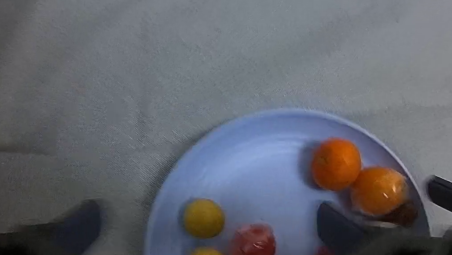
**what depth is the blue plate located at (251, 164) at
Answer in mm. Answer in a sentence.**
In camera coordinates, the blue plate located at (251, 164) has a depth of 231 millimetres.

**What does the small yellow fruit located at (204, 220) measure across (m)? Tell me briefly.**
The small yellow fruit located at (204, 220) measures 0.026 metres across.

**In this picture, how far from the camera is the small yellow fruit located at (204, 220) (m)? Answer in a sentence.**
The camera is separated from the small yellow fruit located at (204, 220) by 0.201 metres.

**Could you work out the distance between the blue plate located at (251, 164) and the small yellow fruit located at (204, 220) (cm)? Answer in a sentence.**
The 3D distance between the blue plate located at (251, 164) and the small yellow fruit located at (204, 220) comes to 5.5 centimetres.

